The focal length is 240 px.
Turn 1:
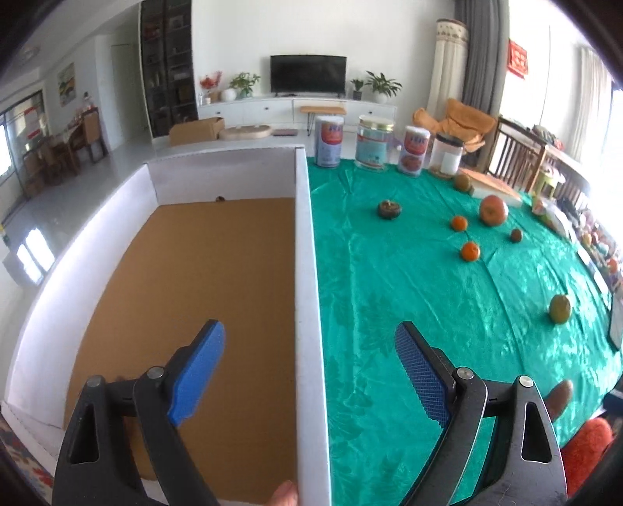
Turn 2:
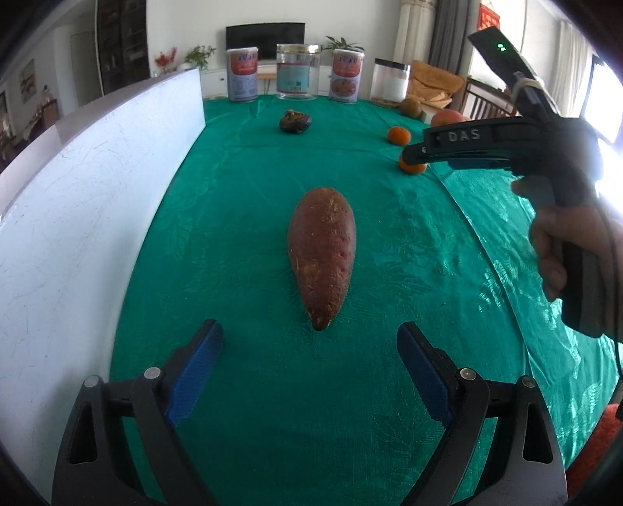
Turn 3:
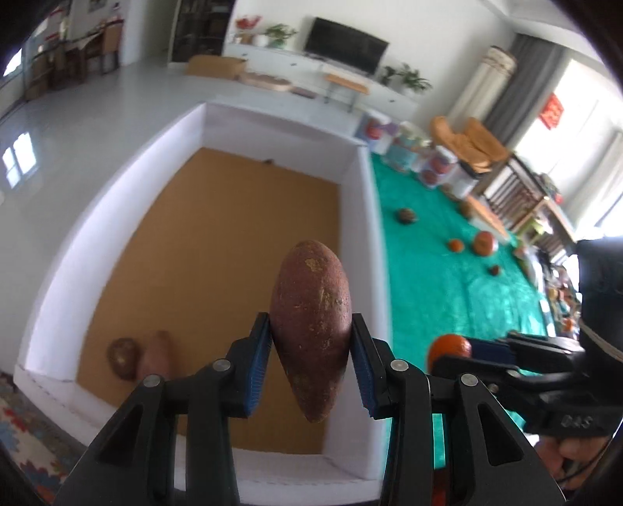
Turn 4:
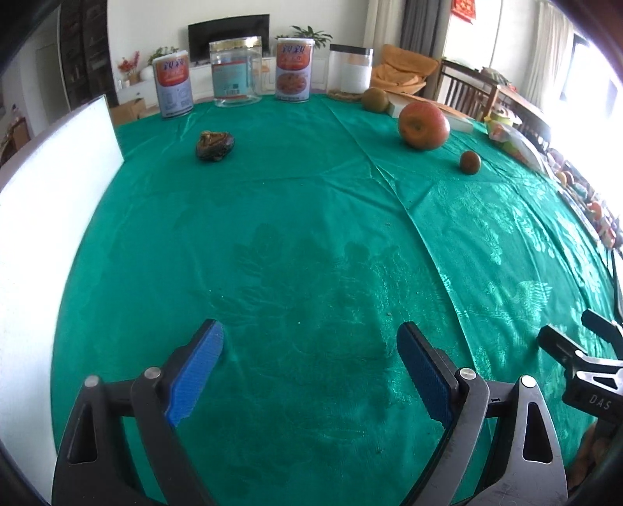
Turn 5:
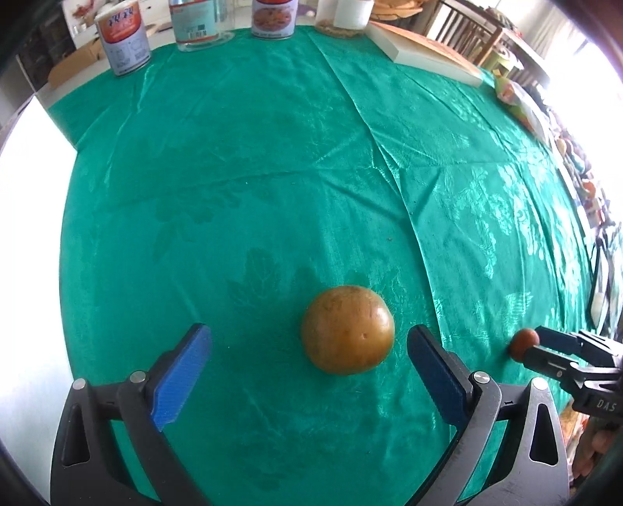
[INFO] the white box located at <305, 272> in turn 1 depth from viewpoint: 17.0 cm.
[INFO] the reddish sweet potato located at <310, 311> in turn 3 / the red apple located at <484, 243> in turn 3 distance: 56.8 cm.
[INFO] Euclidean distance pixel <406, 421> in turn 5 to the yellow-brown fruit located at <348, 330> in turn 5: 9.8 cm.
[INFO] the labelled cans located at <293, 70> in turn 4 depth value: 30.4 cm.
